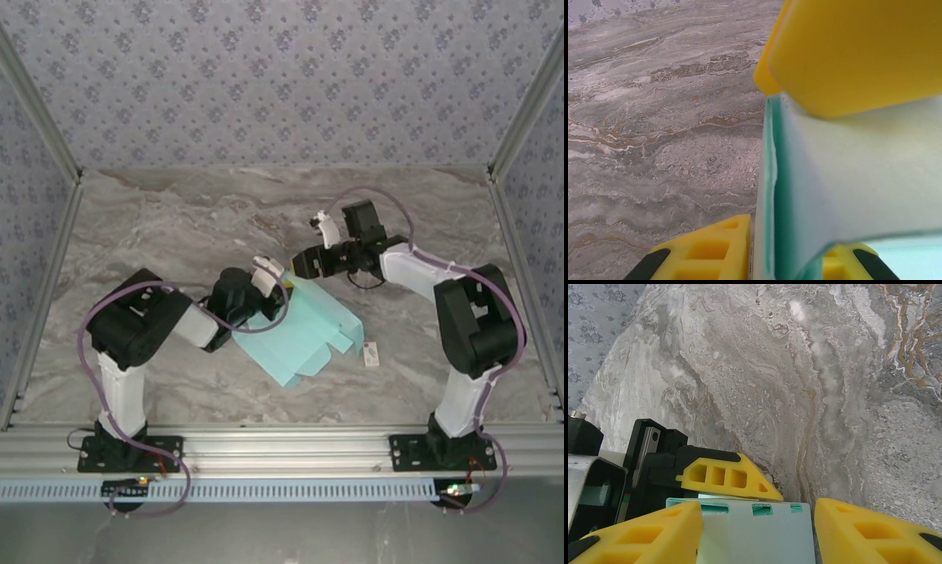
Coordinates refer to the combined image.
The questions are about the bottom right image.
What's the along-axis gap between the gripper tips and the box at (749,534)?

About 0.3 in.

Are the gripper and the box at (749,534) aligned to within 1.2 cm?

Nope

